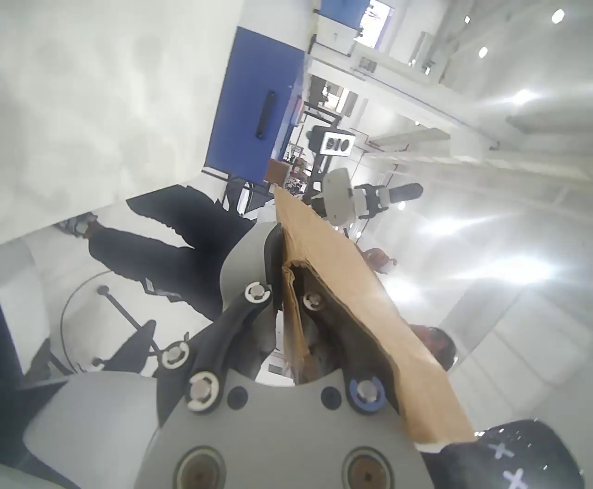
Compared with the spot at column 274, row 29, the spot at column 511, row 145 is farther from the lens by 6.8 ft.
The spot at column 358, row 109 lies at roughly 22.7 ft from the camera.
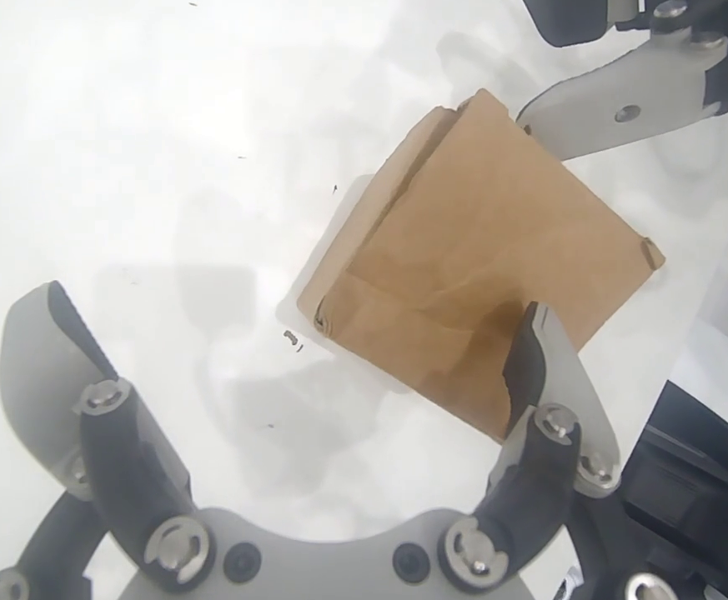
Compared with the spot at column 259, row 547, the spot at column 198, row 438 is farther from the lens by 0.4 ft.
The carton at column 483, row 240 lies at roughly 0.4 ft from the camera.
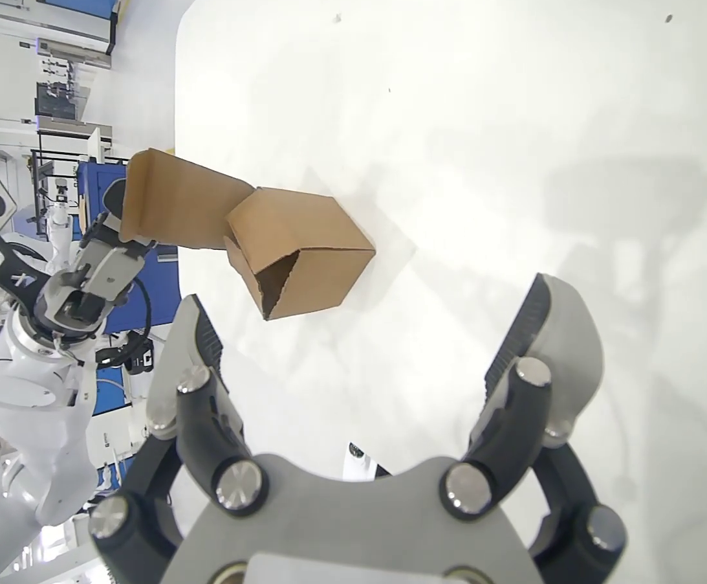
Compared with the spot at column 146, row 526, the carton at column 301, row 253 is farther from the lens by 0.5 ft.
The spot at column 650, row 155 lies at roughly 0.5 ft from the camera.
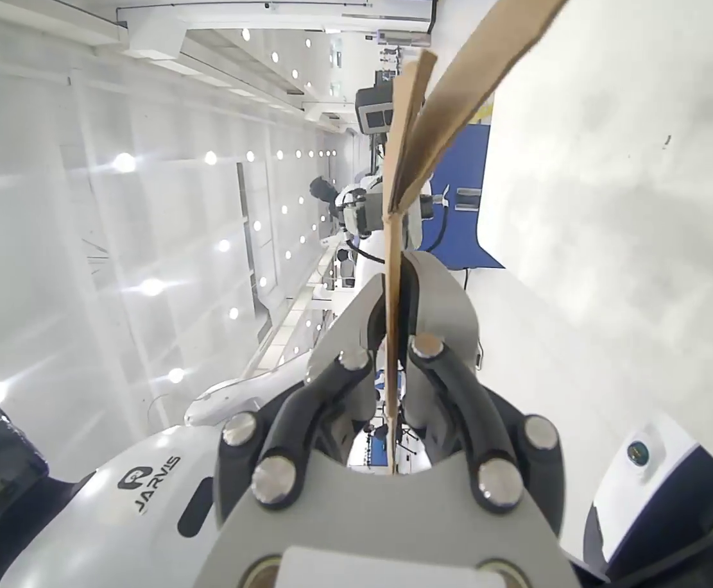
Compared with the carton at column 464, row 76, the spot at column 701, row 119 is farther from the lens by 0.4 ft.
The spot at column 230, row 20 lies at roughly 13.0 ft from the camera.
